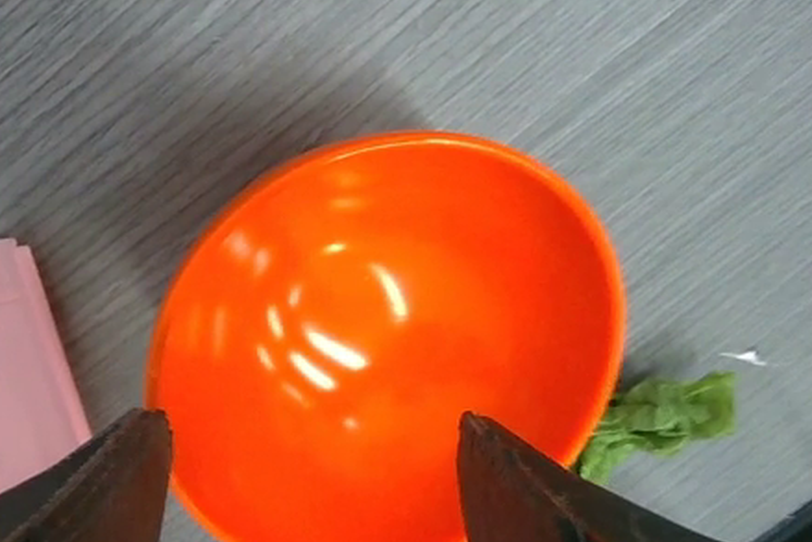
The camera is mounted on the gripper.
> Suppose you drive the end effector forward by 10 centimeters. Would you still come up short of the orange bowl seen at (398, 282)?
no
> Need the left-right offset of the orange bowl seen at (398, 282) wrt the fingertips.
2.2 centimeters right
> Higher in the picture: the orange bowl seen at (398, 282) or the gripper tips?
the orange bowl seen at (398, 282)
